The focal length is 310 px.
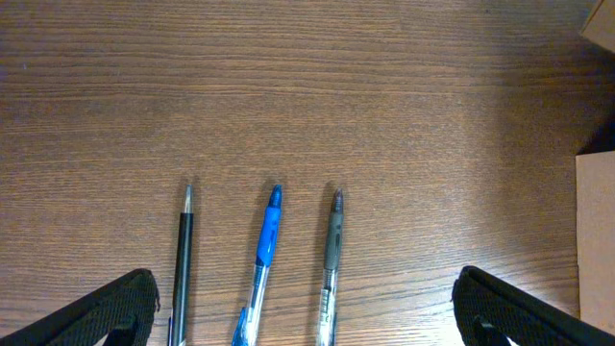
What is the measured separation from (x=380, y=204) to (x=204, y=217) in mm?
130

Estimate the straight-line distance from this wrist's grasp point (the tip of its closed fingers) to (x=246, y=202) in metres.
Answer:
0.14

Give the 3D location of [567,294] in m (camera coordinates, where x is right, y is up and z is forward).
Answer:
(0.205, -0.095, 0.244)

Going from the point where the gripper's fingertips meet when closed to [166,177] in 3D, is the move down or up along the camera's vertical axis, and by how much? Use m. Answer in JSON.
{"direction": "up", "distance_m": 0.031}

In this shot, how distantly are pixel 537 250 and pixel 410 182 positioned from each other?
0.12 meters

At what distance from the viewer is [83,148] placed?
22.1 centimetres

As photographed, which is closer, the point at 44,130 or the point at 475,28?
the point at 44,130

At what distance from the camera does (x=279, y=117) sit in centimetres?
23.5

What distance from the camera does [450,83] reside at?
249 mm

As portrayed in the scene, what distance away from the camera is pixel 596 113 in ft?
0.85

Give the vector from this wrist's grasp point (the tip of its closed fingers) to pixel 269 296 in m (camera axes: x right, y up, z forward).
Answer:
(-0.027, -0.055, 0.129)

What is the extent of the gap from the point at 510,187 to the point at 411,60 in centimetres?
12.9

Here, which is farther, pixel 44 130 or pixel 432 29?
pixel 432 29

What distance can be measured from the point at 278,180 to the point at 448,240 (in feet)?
0.45

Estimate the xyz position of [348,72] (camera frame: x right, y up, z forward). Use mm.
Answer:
(31, 79, 242)

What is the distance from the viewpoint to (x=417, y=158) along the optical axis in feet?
0.79

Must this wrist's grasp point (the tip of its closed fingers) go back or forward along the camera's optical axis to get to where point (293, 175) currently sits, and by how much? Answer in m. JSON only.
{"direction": "forward", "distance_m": 0.137}

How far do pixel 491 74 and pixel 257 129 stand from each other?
0.638 feet

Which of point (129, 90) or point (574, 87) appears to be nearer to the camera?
point (129, 90)

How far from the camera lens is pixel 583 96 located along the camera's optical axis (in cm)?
25.8

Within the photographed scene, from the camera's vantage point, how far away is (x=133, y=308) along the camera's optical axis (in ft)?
0.27

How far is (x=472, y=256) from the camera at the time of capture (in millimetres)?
240

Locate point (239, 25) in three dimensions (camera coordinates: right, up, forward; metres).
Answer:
(-0.053, 0.113, 0.237)

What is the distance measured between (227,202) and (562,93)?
28.6 cm

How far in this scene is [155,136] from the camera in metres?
0.23
